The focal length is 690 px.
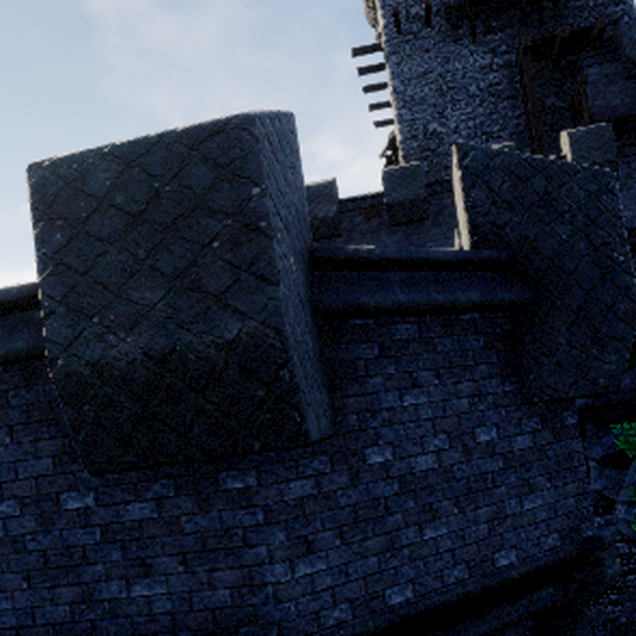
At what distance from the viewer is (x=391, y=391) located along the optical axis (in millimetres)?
4891

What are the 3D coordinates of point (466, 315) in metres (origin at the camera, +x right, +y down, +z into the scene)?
(1.18, 0.00, 5.45)

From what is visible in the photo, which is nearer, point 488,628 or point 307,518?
point 307,518

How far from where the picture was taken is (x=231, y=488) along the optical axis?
4.25 meters

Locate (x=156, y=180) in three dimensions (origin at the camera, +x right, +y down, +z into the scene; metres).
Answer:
(-0.87, -0.72, 3.81)

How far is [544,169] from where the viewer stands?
19.0ft

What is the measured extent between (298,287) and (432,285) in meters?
1.41

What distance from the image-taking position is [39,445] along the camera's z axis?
454 centimetres

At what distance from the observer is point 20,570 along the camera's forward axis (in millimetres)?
4463

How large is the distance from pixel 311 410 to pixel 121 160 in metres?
1.72

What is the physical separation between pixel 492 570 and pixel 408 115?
2641 cm

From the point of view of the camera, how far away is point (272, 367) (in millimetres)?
3636

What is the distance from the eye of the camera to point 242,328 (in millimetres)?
3611

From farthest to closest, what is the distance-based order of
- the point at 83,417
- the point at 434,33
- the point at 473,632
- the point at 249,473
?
the point at 434,33, the point at 473,632, the point at 249,473, the point at 83,417

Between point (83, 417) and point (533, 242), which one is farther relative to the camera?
point (533, 242)

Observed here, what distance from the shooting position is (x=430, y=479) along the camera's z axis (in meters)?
4.93

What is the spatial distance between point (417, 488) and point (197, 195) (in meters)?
2.55

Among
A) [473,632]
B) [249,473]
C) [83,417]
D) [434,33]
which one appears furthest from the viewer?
[434,33]

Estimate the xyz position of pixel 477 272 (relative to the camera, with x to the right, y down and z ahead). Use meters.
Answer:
(1.28, -0.34, 5.56)

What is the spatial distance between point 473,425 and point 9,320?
3.41m

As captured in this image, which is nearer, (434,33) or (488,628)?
(488,628)

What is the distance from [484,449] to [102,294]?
3.10 meters

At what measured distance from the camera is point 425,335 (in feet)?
17.0
